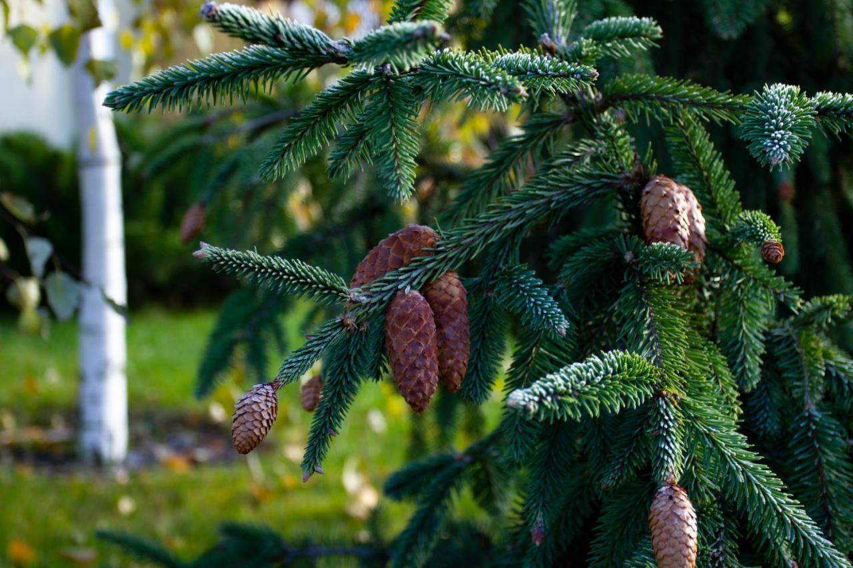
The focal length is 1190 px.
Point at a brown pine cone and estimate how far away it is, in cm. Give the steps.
Position in the image: (450, 327)
Edge pixels: (445, 272), (454, 391)
Span in the image = √((454 - 445)² + (391 - 272)²) = 119 px
Physical span ≈ 8.4 cm
Depth = focal length · physical span / span in the image = 1190 · 8.4 / 119 = 84.0 cm
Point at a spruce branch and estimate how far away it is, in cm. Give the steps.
Position in the image: (500, 228)
Edge pixels: (359, 302), (620, 174)
Span in the image = √((620 - 359)² + (302 - 174)²) = 291 px
Physical span ≈ 22.0 cm
Depth = focal length · physical span / span in the image = 1190 · 22.0 / 291 = 90.0 cm
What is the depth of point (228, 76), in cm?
79.6
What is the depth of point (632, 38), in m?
0.92
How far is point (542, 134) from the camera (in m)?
0.98
